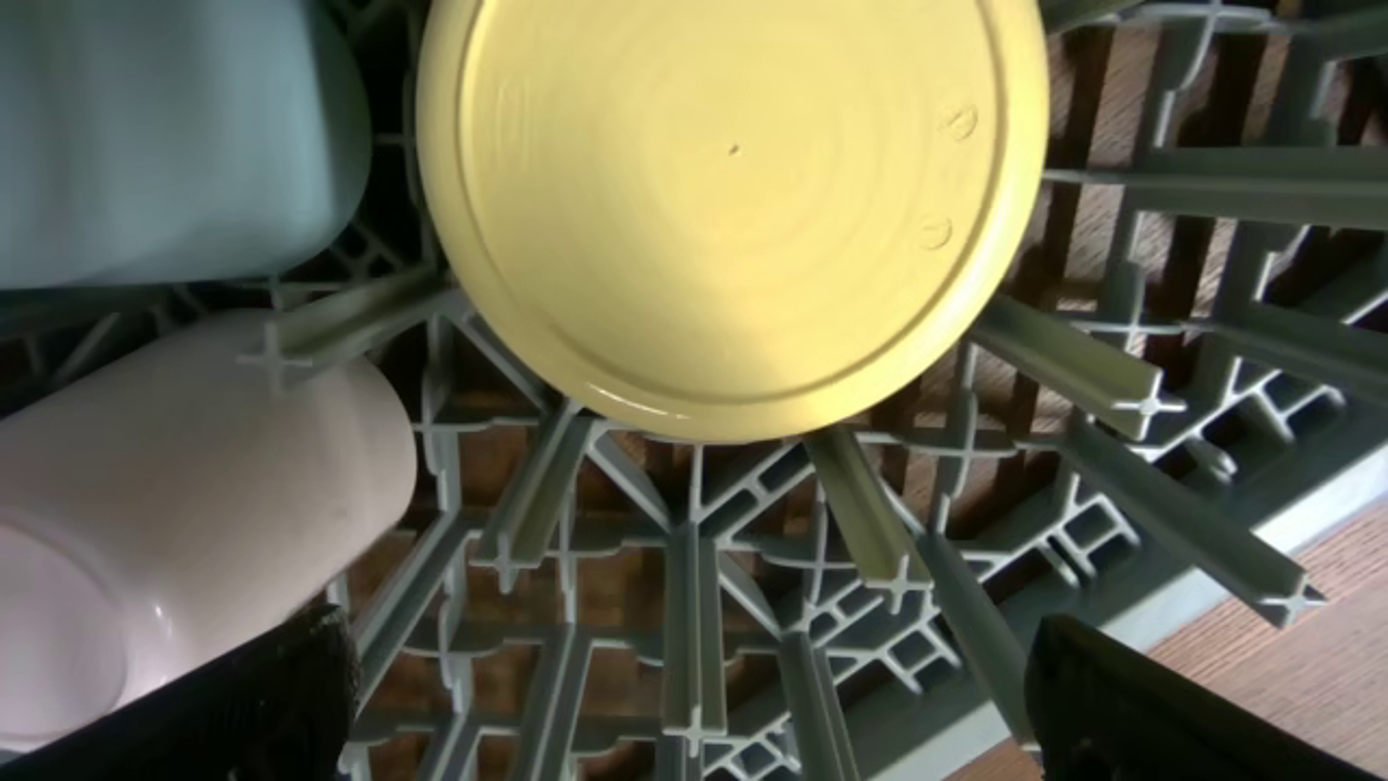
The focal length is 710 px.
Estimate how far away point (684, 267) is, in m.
0.11
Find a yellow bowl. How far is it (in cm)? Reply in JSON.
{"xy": [734, 172], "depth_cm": 10.8}
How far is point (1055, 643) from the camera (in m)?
0.09
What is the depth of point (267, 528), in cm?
13.7
